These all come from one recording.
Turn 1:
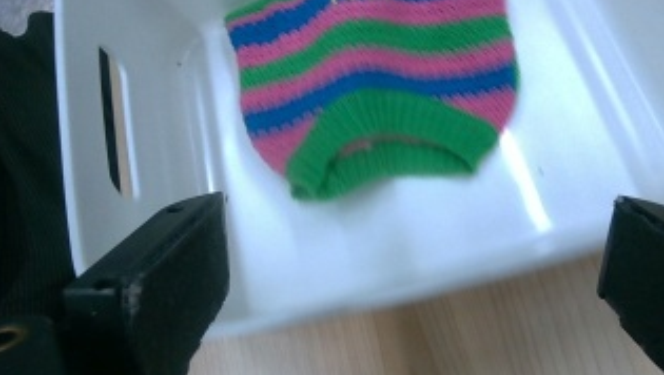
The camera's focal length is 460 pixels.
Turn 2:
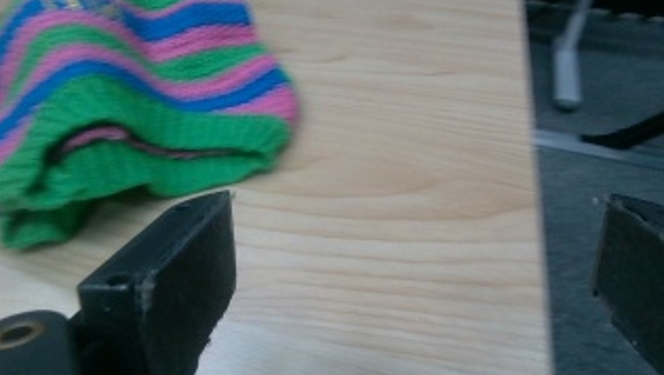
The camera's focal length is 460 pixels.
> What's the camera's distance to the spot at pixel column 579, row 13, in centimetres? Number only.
119.1
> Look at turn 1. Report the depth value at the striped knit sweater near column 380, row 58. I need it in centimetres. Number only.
23.0
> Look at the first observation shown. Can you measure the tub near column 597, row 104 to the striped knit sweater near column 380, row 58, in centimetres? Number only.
12.6
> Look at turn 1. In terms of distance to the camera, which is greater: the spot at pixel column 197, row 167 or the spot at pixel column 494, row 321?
spot at pixel column 197, row 167
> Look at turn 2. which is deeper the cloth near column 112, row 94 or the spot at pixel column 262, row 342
cloth near column 112, row 94
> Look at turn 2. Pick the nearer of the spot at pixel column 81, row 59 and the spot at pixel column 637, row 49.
spot at pixel column 81, row 59
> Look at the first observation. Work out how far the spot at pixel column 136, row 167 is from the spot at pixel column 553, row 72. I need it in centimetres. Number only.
22.6
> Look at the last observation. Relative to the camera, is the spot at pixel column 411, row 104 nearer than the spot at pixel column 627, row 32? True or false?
true
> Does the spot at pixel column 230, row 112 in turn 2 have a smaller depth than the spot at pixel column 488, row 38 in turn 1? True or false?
true
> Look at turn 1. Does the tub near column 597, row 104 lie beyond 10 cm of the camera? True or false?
true
